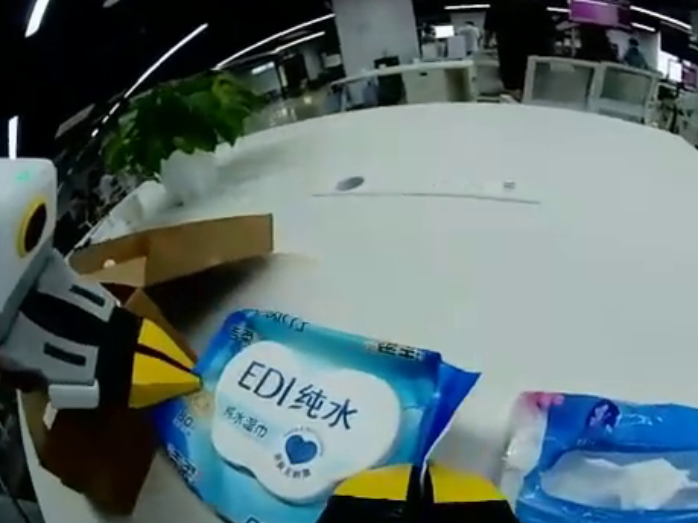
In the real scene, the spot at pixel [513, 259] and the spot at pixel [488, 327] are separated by 7.9 centimeters, point to point.
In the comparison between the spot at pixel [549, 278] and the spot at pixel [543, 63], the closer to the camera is the spot at pixel [549, 278].
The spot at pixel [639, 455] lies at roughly 5.9 centimeters from the camera.
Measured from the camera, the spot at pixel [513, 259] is 24.1 centimeters away.
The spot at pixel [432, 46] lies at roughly 443.3 centimeters from the camera.
